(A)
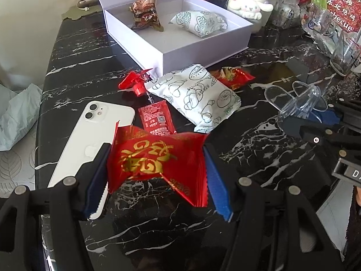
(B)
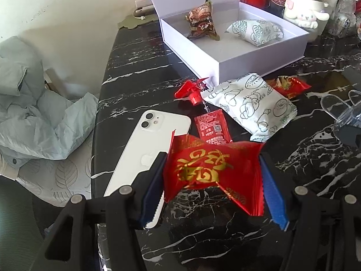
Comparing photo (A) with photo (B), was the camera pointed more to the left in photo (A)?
no
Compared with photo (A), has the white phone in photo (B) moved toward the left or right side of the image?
right
